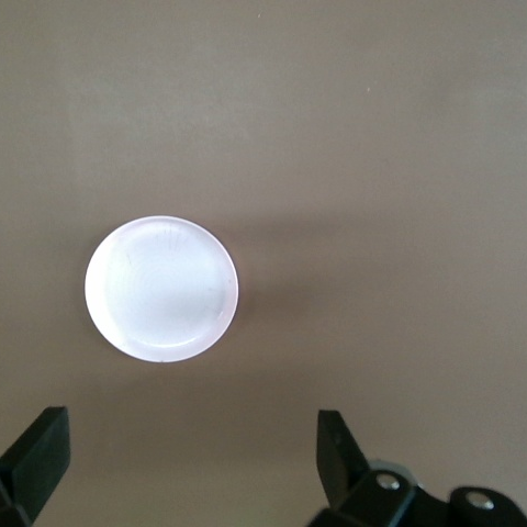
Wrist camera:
Width of the plate please. Tell me briefly.
Answer:
The plate: about 18.5 cm.
How far is the plate from me, looking through this camera? Tell me briefly.
Answer:
Close to 52.9 cm.
